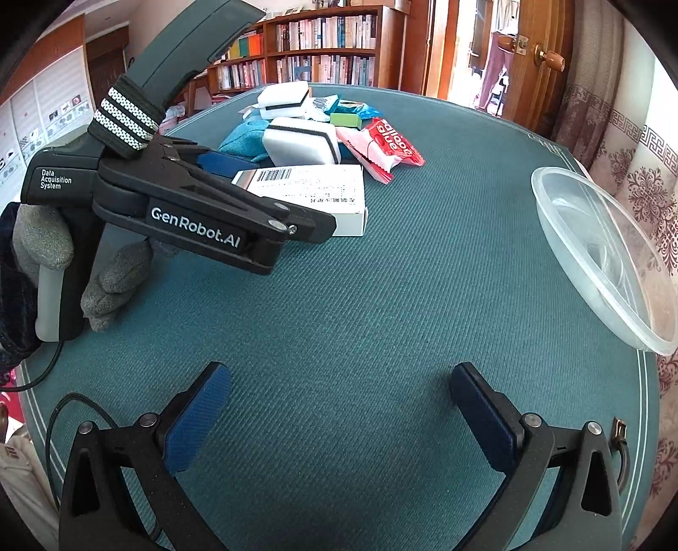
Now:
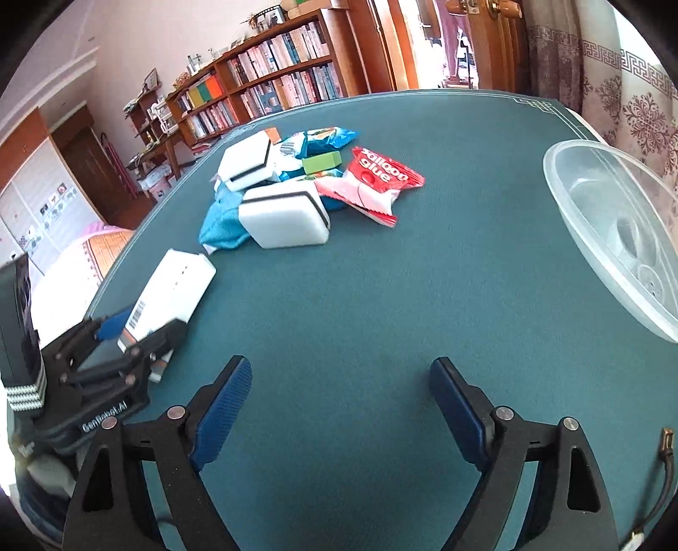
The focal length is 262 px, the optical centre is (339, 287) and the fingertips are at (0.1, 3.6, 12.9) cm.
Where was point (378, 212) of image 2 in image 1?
[379, 166]
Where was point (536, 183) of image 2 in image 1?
[522, 190]
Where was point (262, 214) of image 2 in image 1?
[283, 142]
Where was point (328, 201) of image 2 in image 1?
[342, 148]
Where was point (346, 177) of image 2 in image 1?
[362, 132]
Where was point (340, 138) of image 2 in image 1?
[365, 113]
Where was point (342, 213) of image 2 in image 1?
[350, 161]
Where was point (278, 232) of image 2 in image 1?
[292, 159]
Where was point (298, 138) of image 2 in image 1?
[331, 98]
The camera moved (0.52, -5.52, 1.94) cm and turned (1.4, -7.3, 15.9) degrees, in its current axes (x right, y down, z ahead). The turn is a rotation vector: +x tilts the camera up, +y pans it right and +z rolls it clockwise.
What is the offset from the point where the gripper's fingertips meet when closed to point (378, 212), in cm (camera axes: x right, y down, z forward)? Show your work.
Match in image 1: (379, 166)
Lens distortion: too large to triangulate
Depth by eye ≈ 18.2 cm
Right of the camera ≈ 2.8 cm
Down from the camera ≈ -5.4 cm
Offset = (right, down, depth) − fingertips = (2.8, -5.4, 18.2) − (0.1, 3.6, 12.9) = (2.7, -9.0, 5.3) cm
Between the fingers? no
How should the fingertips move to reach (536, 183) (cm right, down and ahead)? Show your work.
Match in image 1: (522, 190)
Lens distortion: too large to triangulate
Depth by eye ≈ 17.5 cm
Right of the camera ≈ 18.0 cm
Down from the camera ≈ -9.5 cm
Offset = (right, down, depth) − fingertips = (18.0, -9.5, 17.5) − (0.1, 3.6, 12.9) = (17.9, -13.1, 4.6) cm
Between the fingers? no
